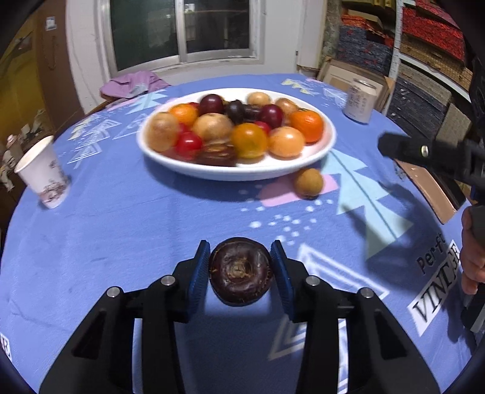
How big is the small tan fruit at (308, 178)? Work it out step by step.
Actual span ~ 2.7 cm
Edge pixels: (307, 168), (310, 197)
Apparent span = sqrt((310 - 307)**2 + (197 - 168)**2) = 29 px
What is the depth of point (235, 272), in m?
0.103
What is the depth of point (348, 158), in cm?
21.9
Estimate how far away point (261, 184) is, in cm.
18.4
